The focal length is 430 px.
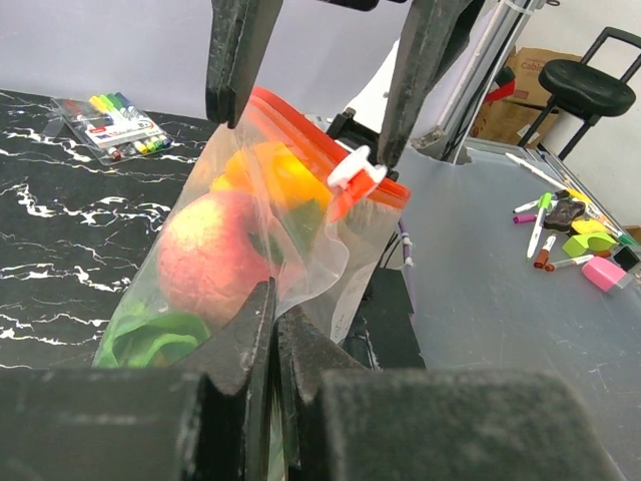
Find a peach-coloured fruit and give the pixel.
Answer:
(210, 256)

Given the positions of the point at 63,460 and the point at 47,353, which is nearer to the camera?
the point at 63,460

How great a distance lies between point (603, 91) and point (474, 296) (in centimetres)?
145.3

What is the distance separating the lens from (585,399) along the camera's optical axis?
468 mm

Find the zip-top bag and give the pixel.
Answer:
[304,266]

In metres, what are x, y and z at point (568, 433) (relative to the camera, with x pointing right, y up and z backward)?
(0.018, -0.014, -0.032)

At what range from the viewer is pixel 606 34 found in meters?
1.742

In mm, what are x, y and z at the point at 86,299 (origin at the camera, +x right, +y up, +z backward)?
(-214, -53, -376)

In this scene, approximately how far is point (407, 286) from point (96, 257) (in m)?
0.340

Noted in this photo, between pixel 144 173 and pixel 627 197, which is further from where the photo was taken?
pixel 627 197

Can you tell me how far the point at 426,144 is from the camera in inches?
30.48

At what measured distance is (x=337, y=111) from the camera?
750 mm

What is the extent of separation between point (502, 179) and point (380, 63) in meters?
0.292

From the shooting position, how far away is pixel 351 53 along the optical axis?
681mm

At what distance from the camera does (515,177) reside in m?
0.801

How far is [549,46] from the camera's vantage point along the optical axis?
272.9 centimetres

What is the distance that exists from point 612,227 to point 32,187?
845mm

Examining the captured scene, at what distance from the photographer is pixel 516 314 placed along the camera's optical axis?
0.535 meters
